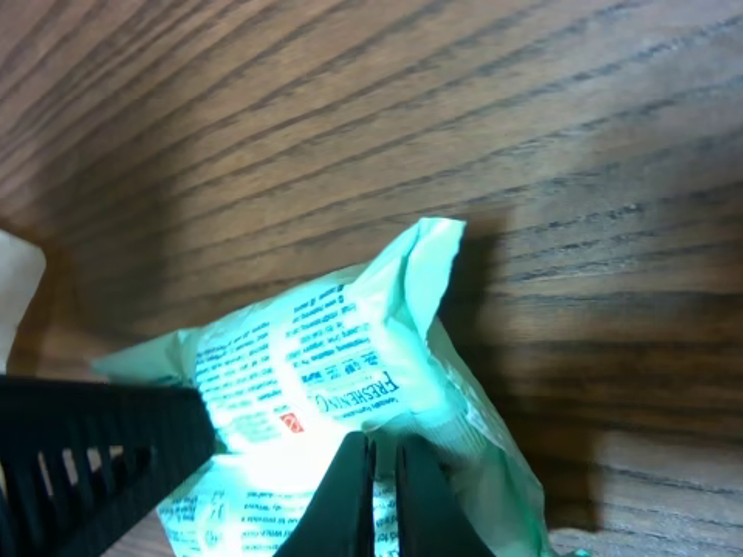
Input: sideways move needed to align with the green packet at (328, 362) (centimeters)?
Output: 1.3 cm left
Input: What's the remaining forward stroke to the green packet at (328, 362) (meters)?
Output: 0.006 m
